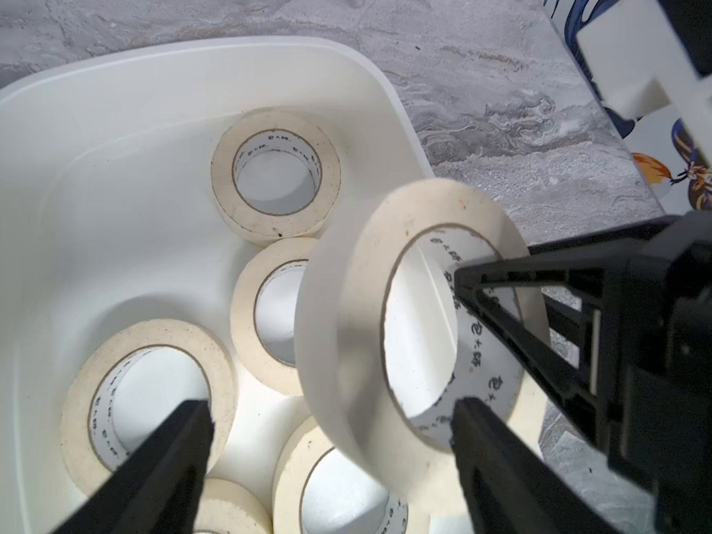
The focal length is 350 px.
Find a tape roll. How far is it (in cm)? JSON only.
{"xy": [268, 131], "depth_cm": 33.0}
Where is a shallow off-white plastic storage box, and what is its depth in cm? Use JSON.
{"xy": [86, 240], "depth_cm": 30.4}
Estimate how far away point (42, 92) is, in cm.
25.4
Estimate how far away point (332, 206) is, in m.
0.318
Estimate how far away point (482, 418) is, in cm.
8.4
